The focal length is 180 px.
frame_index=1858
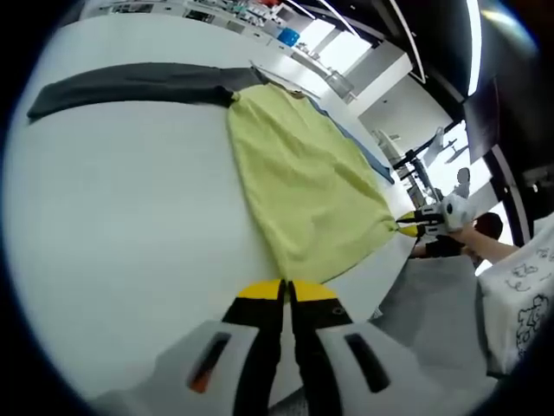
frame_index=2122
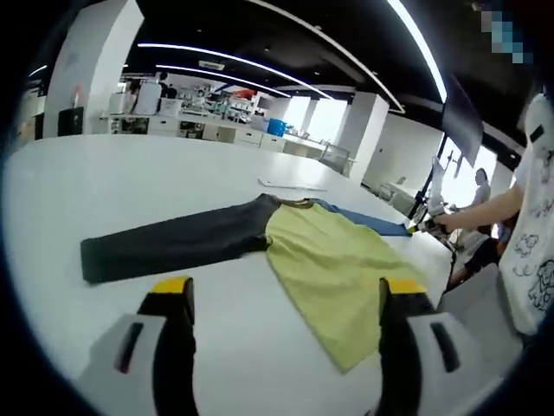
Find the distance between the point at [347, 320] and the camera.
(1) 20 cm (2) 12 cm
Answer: 1
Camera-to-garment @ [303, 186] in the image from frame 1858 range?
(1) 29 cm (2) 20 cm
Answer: 2
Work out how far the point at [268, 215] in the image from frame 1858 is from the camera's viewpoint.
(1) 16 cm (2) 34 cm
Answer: 1
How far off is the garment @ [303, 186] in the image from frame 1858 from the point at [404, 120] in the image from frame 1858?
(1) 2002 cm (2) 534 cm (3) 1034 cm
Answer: 2
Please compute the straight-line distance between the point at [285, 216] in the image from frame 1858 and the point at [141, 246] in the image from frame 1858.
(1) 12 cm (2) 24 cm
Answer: 1
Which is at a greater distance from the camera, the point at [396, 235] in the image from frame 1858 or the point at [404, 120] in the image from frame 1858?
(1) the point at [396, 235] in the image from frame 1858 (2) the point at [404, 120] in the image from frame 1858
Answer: 2
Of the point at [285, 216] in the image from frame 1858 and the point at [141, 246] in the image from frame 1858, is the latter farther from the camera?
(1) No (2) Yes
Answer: 1
